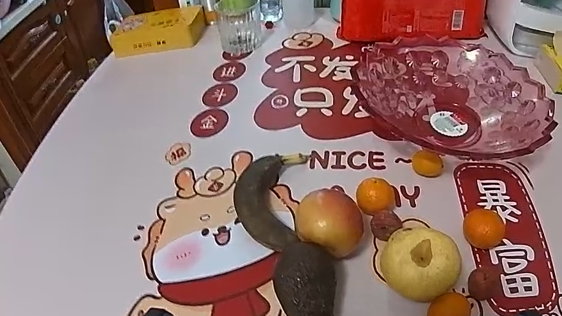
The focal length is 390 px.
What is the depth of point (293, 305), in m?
0.311
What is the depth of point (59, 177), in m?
0.455
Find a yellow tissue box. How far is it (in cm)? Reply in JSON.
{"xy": [168, 29], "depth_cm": 63.4}
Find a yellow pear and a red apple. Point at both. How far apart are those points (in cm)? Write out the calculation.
Yellow pear: at (420, 263), depth ≈ 32.8 cm
Red apple: at (328, 219), depth ≈ 34.6 cm
Offset across the image ≈ 8.7 cm
Depth offset = 34.6 - 32.8 = 1.8 cm
Total distance = √(offset across the image² + depth offset²) = √(8.7² + 1.8²) = 8.9 cm
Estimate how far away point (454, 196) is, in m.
0.440
